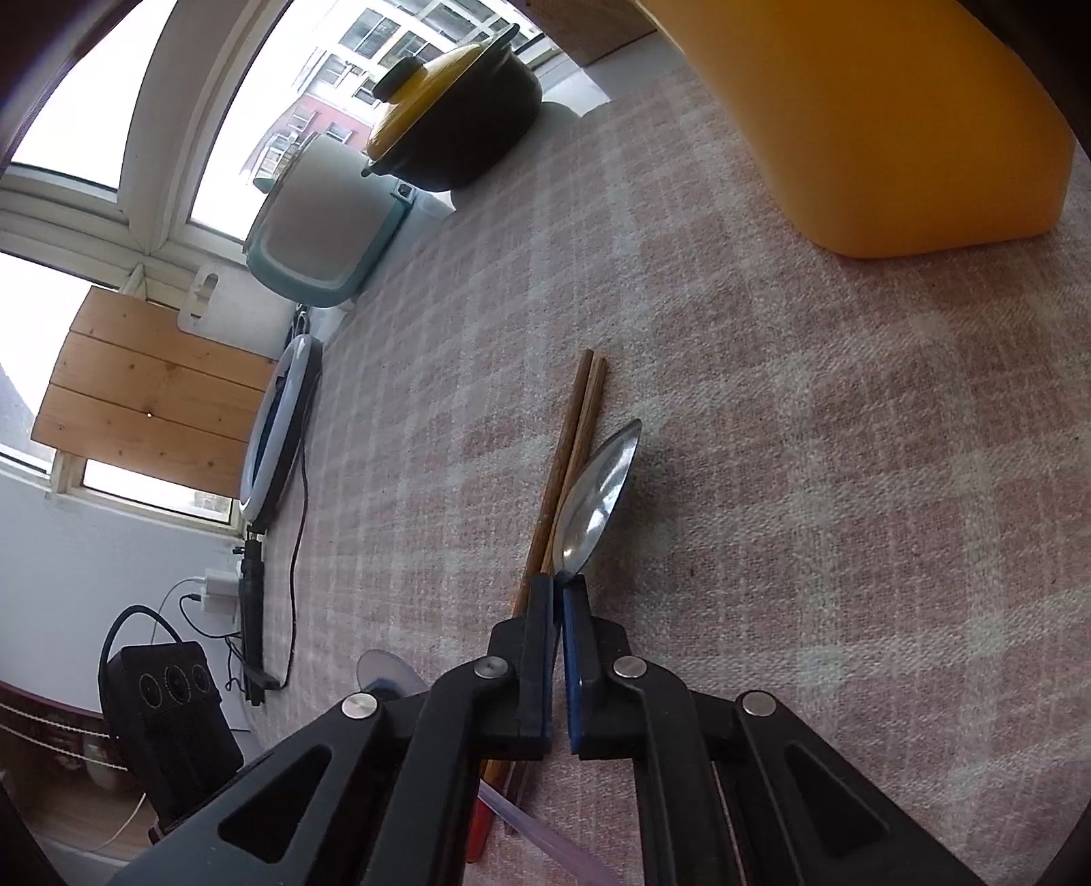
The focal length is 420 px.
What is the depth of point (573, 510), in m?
0.120
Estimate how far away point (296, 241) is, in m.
0.320
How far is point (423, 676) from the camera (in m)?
0.176
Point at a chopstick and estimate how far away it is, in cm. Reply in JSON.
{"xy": [498, 770], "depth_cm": 13.1}
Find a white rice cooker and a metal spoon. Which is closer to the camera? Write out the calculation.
White rice cooker: pixel (327, 223), depth: about 33.0 cm
Metal spoon: pixel (592, 496), depth: about 11.8 cm
Depths: 11.8 < 33.0
Answer: metal spoon
